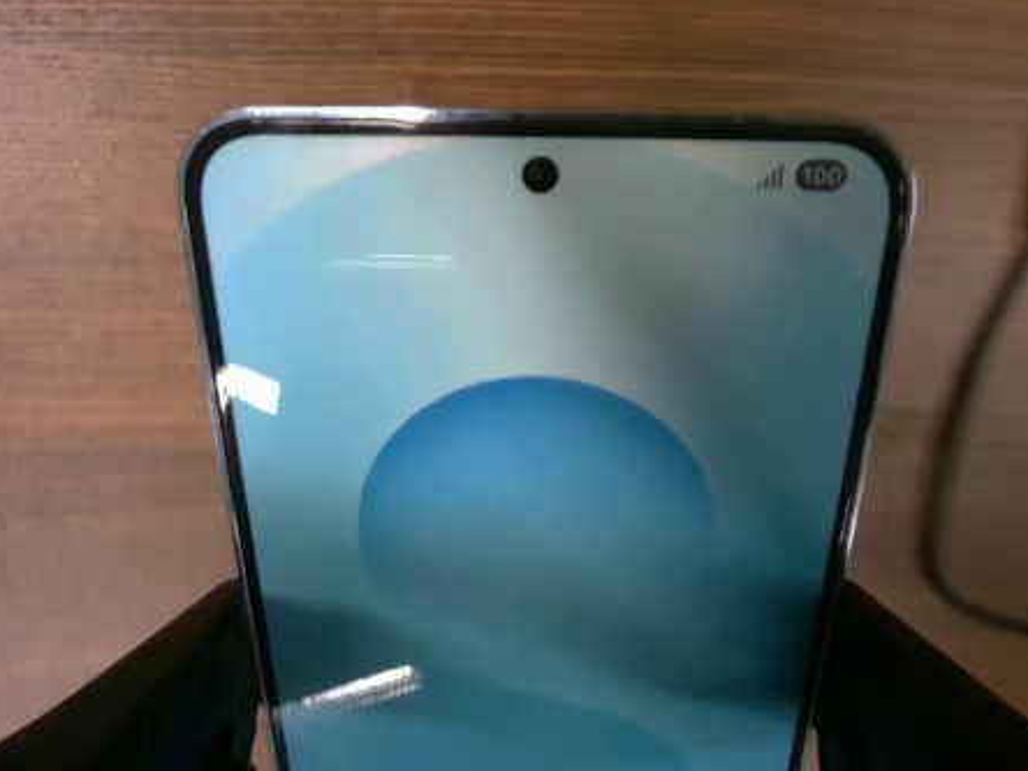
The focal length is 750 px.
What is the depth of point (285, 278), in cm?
7.5
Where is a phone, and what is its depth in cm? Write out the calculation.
Pixel: (542, 401)
Endpoints: (218, 439), (864, 439)
Size in pixels = 864 − 218 = 646 px
Real size ≈ 6.9 cm
Distance = focal length × real size / size in pixels = 750 × 6.9 / 646 = 8.0 cm
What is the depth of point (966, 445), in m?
0.253
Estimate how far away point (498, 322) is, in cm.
7.6
